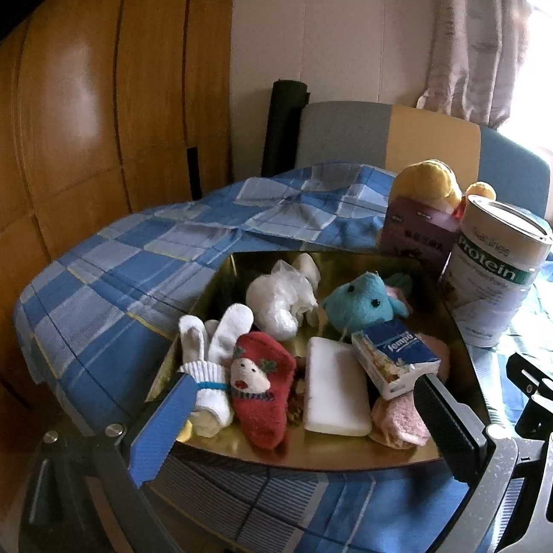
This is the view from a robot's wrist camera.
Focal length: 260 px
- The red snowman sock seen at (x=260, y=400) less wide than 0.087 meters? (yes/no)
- Yes
